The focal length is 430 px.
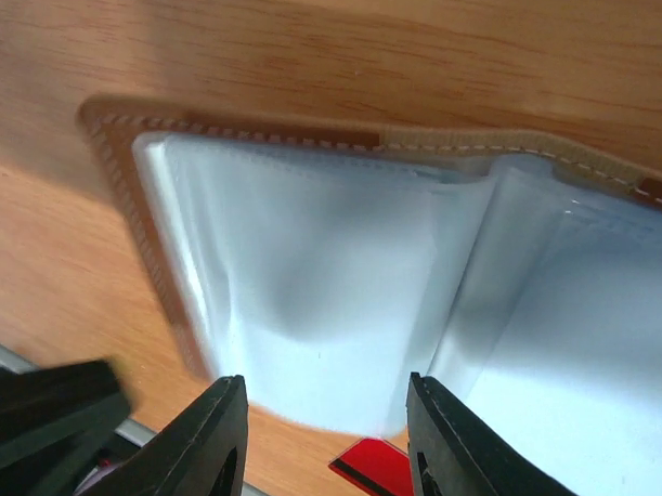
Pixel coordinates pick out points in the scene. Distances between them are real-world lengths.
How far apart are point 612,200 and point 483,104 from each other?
0.087 feet

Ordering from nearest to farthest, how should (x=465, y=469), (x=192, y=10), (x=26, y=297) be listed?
1. (x=465, y=469)
2. (x=192, y=10)
3. (x=26, y=297)

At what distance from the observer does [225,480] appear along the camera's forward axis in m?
0.08

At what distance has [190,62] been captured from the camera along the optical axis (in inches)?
3.72

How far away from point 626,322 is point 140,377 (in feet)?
0.78

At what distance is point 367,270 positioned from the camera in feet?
0.30

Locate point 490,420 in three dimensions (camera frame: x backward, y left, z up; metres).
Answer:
(-0.113, -0.042, -0.046)

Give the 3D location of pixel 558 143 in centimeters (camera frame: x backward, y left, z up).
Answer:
(-7.2, -3.9, 1.8)

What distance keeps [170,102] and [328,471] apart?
18.2 cm

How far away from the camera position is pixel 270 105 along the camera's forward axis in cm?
9.3

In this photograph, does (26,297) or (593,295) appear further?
(26,297)

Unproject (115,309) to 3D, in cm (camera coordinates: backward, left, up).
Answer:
(-19.8, 10.2, -2.9)

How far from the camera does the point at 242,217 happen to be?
93 mm

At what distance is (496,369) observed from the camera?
101 millimetres

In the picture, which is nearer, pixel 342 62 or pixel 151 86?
pixel 342 62

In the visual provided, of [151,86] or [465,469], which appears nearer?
[465,469]

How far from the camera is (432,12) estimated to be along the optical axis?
69mm

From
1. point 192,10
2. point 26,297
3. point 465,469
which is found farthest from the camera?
point 26,297

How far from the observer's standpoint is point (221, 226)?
97 mm

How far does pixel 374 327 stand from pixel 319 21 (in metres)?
0.07

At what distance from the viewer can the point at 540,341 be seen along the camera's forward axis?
92 mm

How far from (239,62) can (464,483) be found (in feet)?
0.29

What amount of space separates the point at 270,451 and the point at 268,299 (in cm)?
15.0
